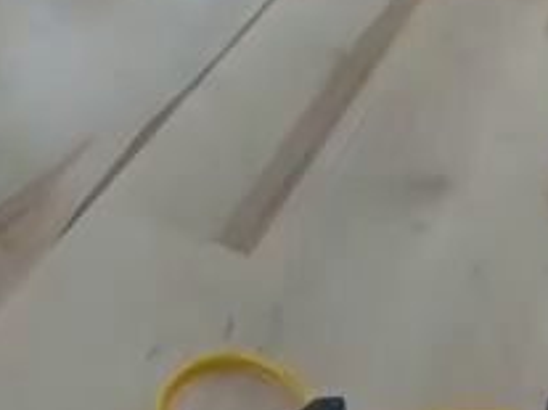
### Say the depth of the spot at (228, 48). Use inches.
11 inches.

### Say the depth of the spot at (189, 326). Use inches.
8 inches.

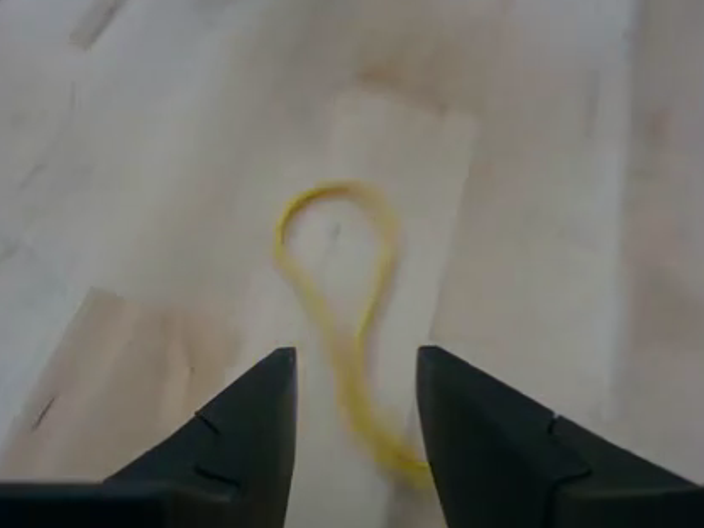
### Say the depth of the spot at (430, 134). Use inches.
7 inches.

### Say the depth of the spot at (457, 395). Use inches.
3 inches.

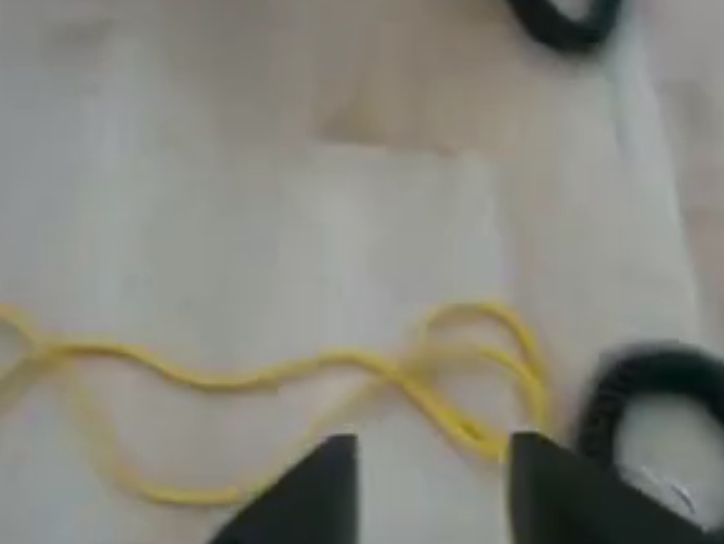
### Say the depth of the spot at (331, 58). Use inches.
8 inches.

### Say the depth of the spot at (269, 156). Use inches.
8 inches.

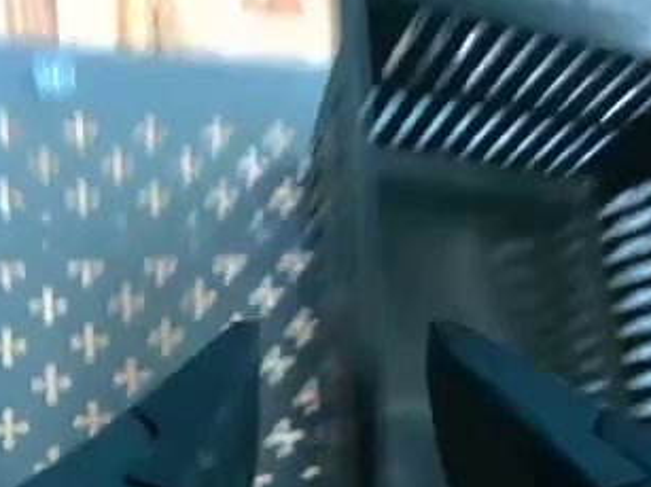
### Say the depth of the spot at (319, 37). Use inches.
14 inches.

### Say the depth of the spot at (490, 388). Use inches.
3 inches.

